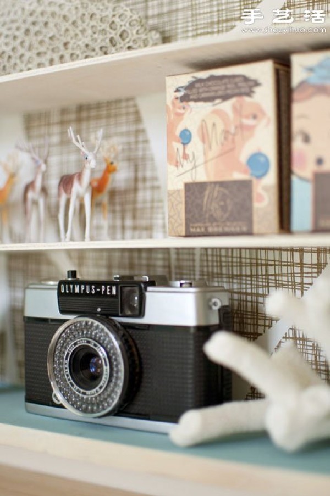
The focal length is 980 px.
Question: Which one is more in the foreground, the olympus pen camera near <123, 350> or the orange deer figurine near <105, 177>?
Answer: the olympus pen camera

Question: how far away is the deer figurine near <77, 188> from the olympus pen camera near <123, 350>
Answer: 4.2in

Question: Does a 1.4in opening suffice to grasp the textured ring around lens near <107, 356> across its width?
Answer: no

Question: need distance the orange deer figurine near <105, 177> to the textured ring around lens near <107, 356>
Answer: 4.7in

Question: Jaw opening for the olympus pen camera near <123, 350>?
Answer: 4.1in

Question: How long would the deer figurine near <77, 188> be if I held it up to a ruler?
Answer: 2.5in

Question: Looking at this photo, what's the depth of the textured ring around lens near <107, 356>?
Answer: 19.5in

